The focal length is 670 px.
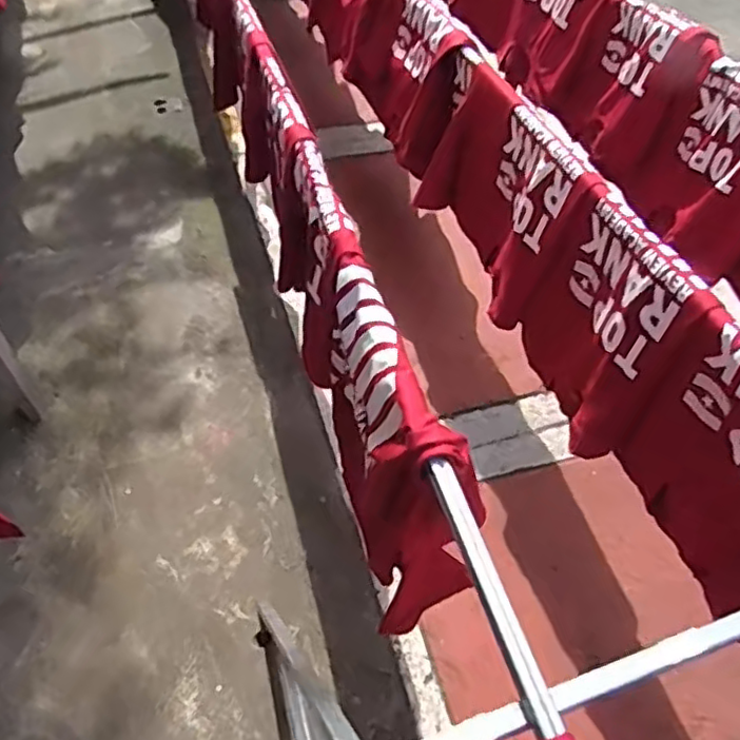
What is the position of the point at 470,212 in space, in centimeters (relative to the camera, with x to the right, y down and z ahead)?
(21.1, -33.0, 140.9)

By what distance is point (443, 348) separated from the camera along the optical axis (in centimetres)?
177.7

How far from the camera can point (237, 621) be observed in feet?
4.069

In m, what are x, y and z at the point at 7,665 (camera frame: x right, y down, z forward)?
(-0.638, 0.521, 1.186)

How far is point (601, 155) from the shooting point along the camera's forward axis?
1618 mm

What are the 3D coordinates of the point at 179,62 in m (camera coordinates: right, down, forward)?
(-0.692, -1.118, 2.450)

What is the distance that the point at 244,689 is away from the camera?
3.844 feet

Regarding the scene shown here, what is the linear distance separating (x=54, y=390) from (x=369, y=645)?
0.912 m

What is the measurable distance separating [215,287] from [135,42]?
4.584 ft

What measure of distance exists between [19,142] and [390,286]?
1267 mm

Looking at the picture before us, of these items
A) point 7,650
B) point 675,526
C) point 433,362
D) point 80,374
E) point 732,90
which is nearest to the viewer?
point 675,526

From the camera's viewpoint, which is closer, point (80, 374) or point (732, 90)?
point (732, 90)

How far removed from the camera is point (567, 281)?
113.6 cm

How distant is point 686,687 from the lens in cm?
122.2

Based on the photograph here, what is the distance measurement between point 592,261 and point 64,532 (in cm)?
111.4

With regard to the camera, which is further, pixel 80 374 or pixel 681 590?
pixel 80 374

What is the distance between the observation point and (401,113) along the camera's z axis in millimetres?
1619

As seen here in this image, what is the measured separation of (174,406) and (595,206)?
0.983 m

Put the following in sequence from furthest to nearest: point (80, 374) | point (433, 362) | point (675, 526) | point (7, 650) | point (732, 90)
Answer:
point (433, 362)
point (80, 374)
point (732, 90)
point (7, 650)
point (675, 526)

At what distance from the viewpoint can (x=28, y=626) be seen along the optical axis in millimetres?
1226

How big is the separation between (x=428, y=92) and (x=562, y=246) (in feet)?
1.805

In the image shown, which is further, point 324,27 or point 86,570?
point 324,27

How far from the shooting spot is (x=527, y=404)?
157.1 cm
